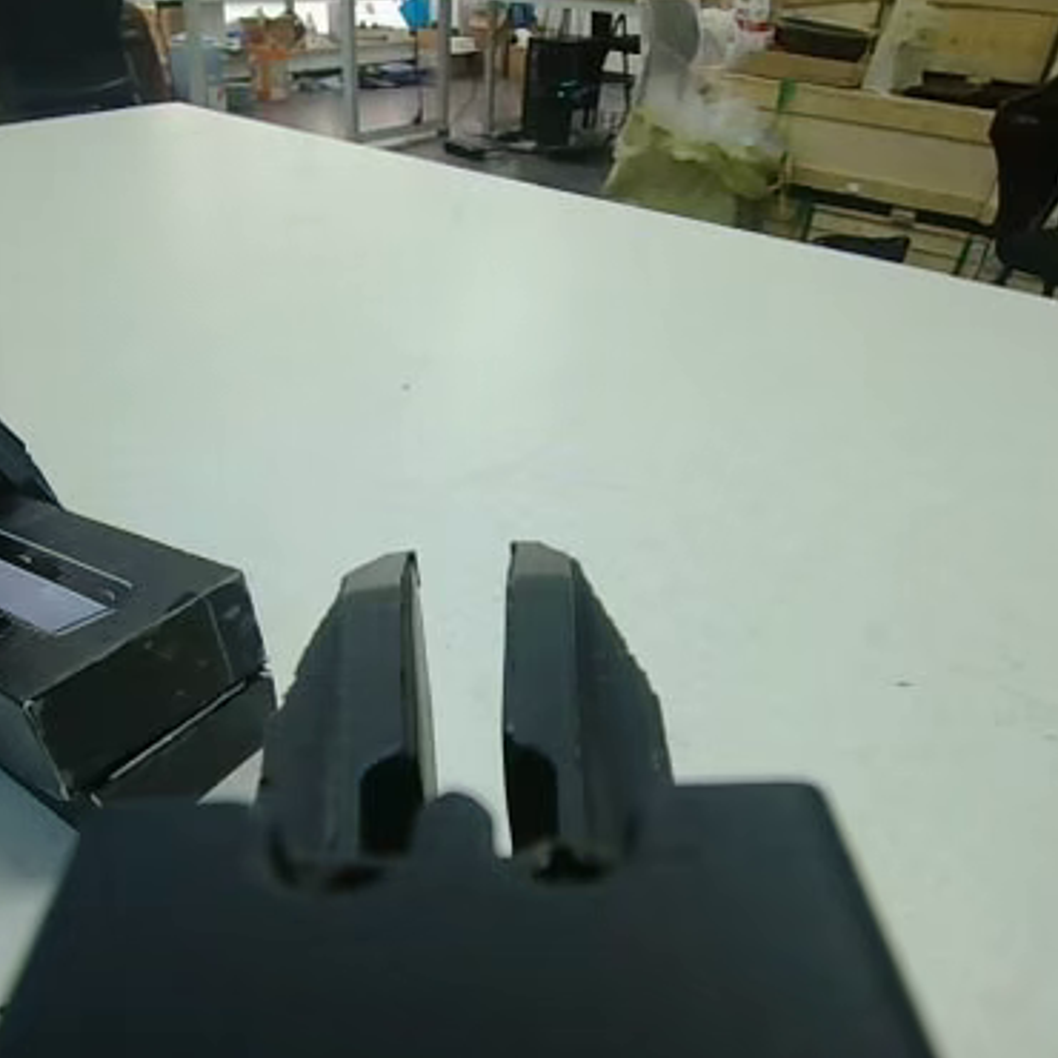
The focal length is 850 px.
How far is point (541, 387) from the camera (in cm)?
38.7
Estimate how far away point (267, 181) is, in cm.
68.5
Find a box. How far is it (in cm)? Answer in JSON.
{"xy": [87, 650], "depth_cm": 17.7}
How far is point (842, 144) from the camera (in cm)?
230.0
